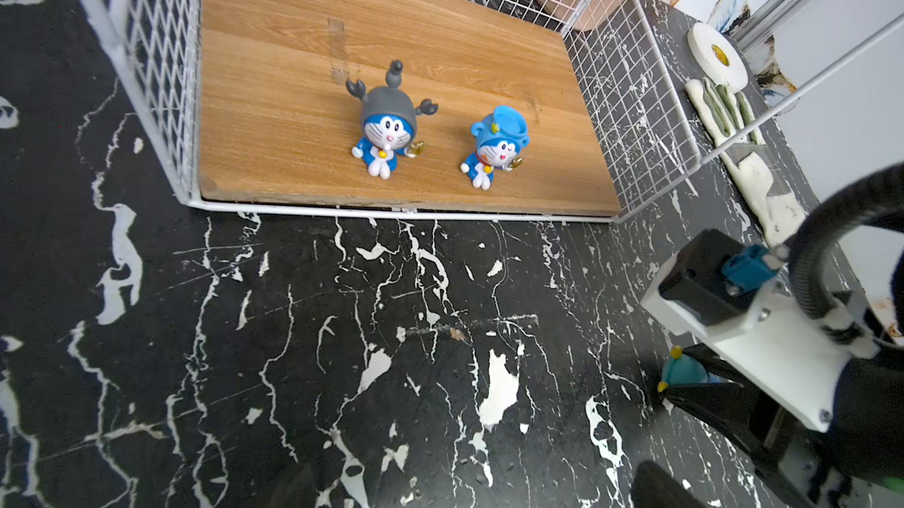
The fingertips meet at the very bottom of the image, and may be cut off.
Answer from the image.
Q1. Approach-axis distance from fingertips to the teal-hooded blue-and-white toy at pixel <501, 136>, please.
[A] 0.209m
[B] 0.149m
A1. B

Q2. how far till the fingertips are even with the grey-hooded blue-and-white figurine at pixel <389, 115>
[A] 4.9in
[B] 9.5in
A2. A

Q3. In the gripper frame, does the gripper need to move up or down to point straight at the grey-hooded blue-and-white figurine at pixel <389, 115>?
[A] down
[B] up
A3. B

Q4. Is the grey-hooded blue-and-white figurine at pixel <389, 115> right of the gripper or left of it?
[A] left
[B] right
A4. A

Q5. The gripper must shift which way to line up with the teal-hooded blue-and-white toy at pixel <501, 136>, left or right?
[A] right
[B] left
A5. A

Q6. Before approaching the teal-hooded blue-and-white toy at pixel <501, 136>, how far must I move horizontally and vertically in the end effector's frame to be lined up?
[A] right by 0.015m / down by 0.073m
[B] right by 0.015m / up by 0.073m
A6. B

